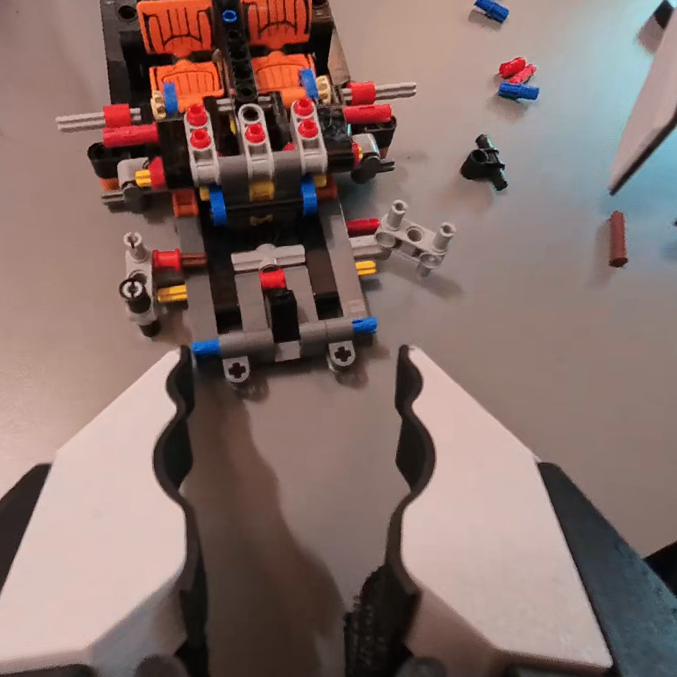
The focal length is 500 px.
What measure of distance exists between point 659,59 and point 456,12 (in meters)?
0.099

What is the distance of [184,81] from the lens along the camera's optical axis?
0.178m

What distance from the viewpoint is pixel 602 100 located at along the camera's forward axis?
0.802 ft

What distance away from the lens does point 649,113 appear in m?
0.190

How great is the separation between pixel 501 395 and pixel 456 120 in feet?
0.389

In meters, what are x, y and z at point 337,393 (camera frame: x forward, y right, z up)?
(0.162, -0.001, -0.019)

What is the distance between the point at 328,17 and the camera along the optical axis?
19.0cm

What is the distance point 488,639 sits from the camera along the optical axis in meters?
0.060

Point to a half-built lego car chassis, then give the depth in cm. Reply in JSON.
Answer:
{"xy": [235, 116], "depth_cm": 16.1}

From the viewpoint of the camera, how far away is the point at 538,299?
0.193 meters

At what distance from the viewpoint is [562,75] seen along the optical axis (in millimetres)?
247

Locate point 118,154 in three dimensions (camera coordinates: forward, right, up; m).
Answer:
(0.166, -0.073, 0.058)

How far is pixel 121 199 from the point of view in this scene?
16.9cm
